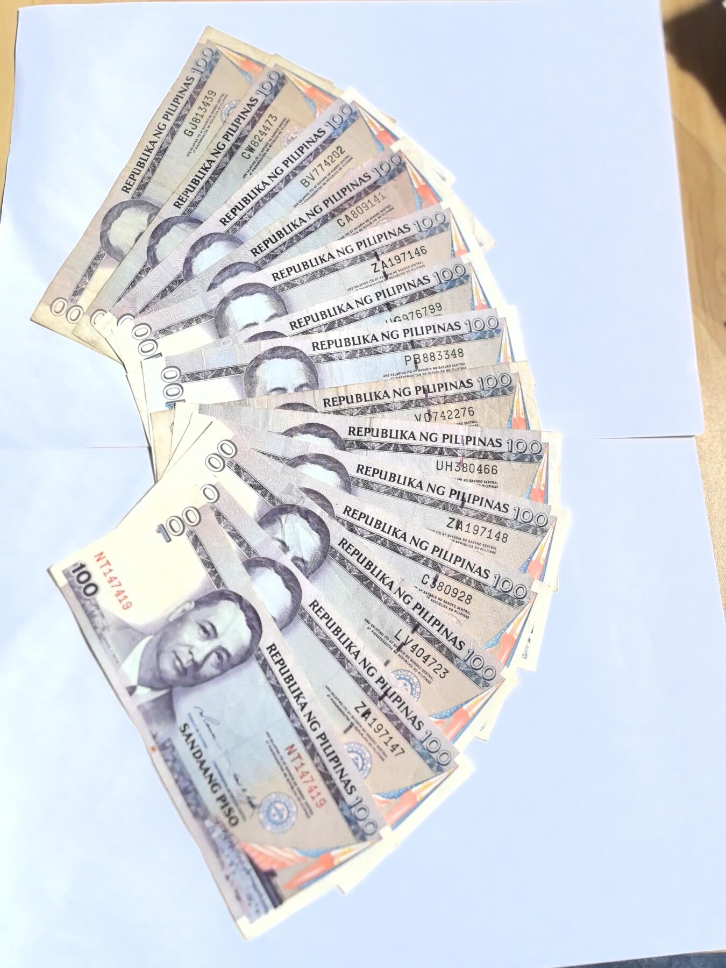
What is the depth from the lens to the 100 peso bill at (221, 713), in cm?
29.3
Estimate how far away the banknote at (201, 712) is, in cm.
29.3
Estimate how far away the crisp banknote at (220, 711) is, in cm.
29.3
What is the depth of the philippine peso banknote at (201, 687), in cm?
29.3
